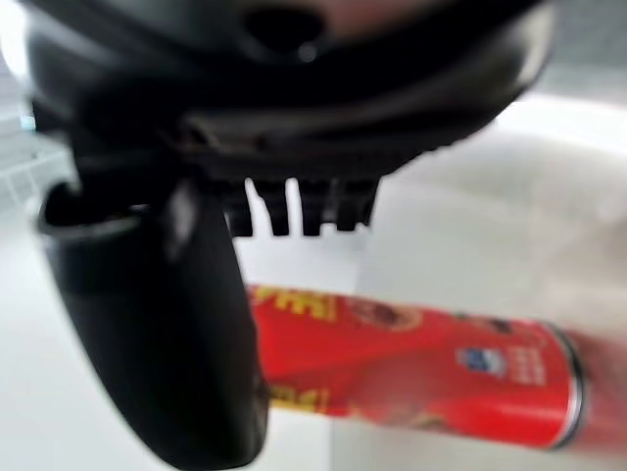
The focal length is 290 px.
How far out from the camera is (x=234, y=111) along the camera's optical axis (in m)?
0.047

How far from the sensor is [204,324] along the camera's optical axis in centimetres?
6.3

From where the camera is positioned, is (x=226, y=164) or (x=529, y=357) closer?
(x=226, y=164)

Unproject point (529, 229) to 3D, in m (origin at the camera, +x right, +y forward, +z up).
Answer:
(0.156, 0.214, 0.013)

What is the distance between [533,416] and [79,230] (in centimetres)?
16.3

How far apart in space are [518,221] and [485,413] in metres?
0.159

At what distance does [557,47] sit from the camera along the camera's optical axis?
0.209 meters

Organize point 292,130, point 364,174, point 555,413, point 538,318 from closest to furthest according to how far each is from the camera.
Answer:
point 292,130
point 364,174
point 555,413
point 538,318

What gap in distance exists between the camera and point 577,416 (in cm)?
12.0

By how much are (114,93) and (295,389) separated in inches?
4.50

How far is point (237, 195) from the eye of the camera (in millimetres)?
100

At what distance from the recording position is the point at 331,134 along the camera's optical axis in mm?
53

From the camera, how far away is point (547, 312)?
17.9cm

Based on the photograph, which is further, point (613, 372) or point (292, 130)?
point (613, 372)

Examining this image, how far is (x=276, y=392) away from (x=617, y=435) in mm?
143

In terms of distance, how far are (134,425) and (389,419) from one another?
0.096m

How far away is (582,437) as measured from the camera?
0.122 m

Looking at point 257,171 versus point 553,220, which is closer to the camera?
point 257,171

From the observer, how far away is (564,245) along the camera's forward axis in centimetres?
18.8

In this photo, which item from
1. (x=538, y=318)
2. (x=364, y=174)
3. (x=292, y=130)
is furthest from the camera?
(x=538, y=318)

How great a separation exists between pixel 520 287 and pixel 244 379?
20.2 cm

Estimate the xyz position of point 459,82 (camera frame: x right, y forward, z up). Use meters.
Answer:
(0.023, 0.046, 0.025)

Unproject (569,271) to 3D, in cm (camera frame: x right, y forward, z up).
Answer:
(15.5, 17.9, -1.4)
